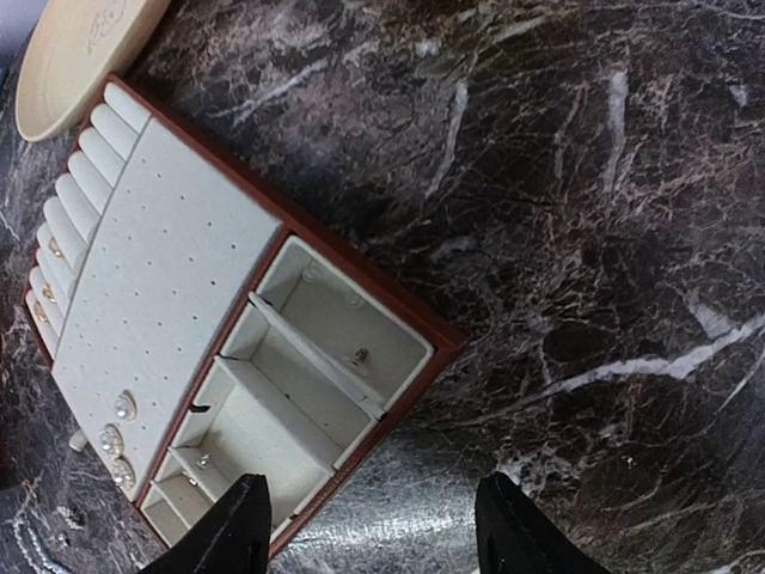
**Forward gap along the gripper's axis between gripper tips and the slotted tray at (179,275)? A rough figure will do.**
6 cm

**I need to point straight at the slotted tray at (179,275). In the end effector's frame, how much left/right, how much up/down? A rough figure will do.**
left: 7 cm, then up: 3 cm

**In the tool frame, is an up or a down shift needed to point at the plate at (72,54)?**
up

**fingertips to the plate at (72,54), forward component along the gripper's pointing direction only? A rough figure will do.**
21 cm

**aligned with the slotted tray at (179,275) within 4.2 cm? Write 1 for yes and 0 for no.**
0

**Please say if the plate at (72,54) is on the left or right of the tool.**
left

